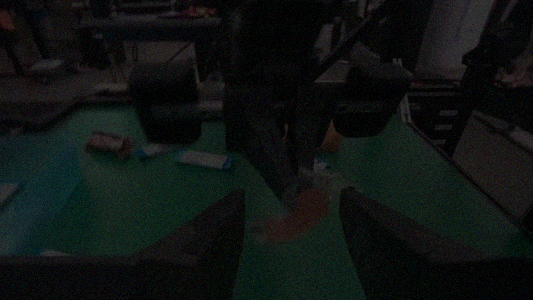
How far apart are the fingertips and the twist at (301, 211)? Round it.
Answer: Around 0.03 m to the twist at (301, 211).
